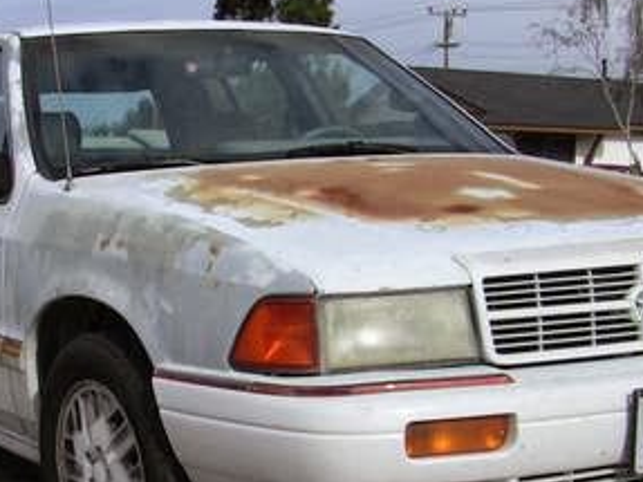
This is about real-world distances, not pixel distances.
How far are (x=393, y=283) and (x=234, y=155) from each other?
1.20 metres

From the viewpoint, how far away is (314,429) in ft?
10.8

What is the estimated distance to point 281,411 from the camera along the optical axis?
3.35m

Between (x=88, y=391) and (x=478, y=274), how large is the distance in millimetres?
1190

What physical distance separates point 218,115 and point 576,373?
1.64 m

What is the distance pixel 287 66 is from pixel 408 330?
1.82 metres

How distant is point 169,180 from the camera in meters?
4.10

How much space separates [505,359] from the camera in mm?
3476

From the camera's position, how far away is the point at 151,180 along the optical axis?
412cm

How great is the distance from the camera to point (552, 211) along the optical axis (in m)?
3.82

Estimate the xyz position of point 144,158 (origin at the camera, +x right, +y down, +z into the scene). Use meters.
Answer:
(-0.52, -0.24, 4.43)

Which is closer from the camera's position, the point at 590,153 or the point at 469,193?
the point at 469,193

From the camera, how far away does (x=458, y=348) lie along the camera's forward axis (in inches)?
136

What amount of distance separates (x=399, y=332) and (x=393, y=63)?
2.19 metres

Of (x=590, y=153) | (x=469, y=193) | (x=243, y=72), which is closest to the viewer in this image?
(x=469, y=193)

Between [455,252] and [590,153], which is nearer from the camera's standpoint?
[455,252]

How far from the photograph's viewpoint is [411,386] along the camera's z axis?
3.34 metres

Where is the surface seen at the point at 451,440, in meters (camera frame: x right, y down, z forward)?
(0.29, 0.45, 3.35)

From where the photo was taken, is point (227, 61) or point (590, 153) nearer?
point (227, 61)

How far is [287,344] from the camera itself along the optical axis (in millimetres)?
3394

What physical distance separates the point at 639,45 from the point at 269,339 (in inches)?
1348

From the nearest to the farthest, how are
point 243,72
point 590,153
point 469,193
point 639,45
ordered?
point 469,193 < point 243,72 < point 639,45 < point 590,153

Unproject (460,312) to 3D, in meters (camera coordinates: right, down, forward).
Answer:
(0.32, 0.17, 3.46)
